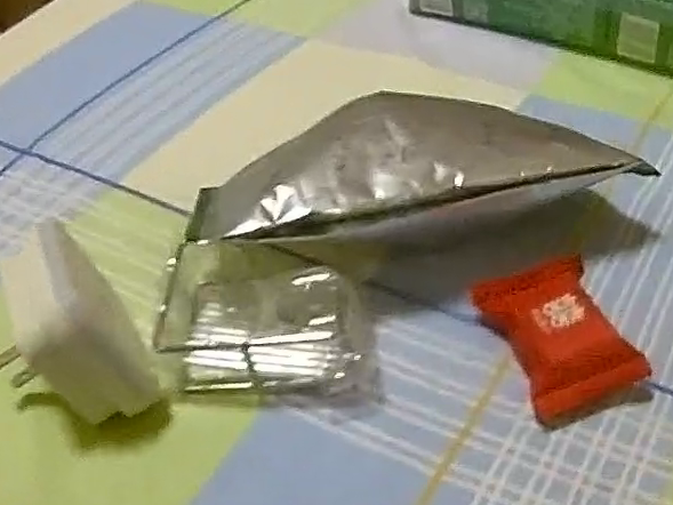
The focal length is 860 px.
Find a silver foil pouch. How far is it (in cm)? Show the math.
Position in the image: (397, 161)
Opposite edges: (241, 169), (642, 158)
Size in the image = sqrt((642 - 241)^2 + (169 - 158)^2) = 401 px
Real size ≈ 16.2 cm
Distance from the camera = focal length * real size / size in the image = 860 * 16.2 / 401 = 34.7 cm
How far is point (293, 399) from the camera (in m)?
0.31
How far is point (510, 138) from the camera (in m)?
0.33
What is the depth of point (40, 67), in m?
0.48
